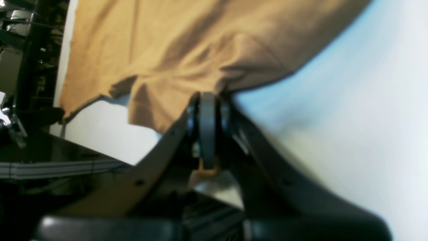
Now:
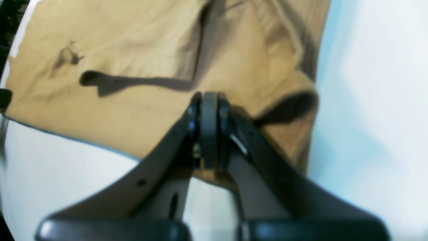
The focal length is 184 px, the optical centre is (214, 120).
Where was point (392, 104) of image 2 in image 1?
out of view
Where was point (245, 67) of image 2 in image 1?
out of view
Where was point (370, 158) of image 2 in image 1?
out of view
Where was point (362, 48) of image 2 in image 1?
out of view
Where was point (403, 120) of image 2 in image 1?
out of view
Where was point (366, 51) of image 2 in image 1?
out of view
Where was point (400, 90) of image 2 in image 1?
out of view
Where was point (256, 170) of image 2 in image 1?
on the gripper
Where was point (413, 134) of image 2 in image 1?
out of view
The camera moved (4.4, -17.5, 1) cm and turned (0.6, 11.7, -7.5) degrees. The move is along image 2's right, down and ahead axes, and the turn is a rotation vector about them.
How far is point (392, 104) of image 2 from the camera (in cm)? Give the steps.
Match in image 1: out of view, so can't triangulate
Estimated depth ≈ 8.8 cm
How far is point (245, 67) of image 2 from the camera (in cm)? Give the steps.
Match in image 1: out of view, so can't triangulate
Estimated depth ≈ 12.1 cm
